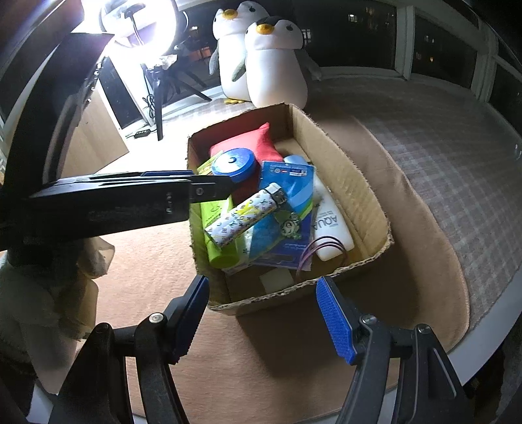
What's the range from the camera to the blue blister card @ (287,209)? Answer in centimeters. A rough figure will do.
I'd say 19cm.
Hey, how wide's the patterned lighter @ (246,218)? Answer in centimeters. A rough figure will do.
About 2cm.
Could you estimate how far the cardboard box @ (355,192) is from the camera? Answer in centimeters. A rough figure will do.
It's roughly 19cm from the lens.
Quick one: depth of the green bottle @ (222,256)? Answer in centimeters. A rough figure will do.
The depth is 16cm.
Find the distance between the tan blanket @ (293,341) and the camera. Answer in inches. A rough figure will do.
I'd estimate 7in.
